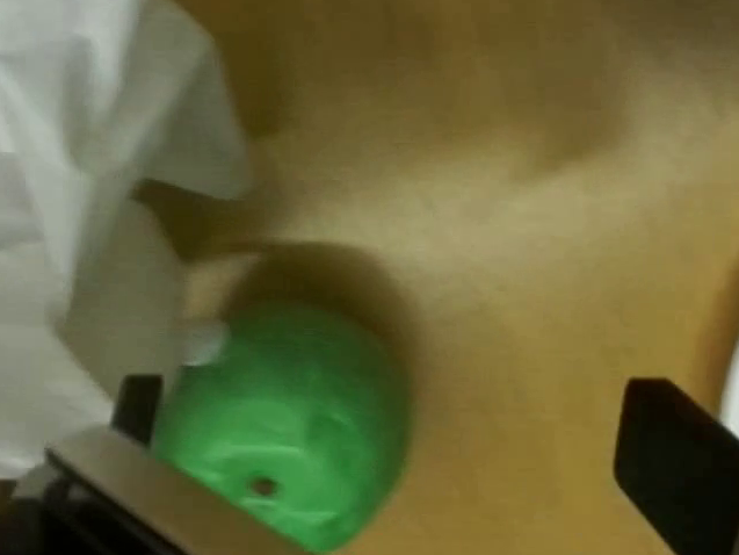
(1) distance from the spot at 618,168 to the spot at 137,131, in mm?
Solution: 144 millimeters.
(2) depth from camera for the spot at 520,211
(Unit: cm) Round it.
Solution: 27 centimeters.
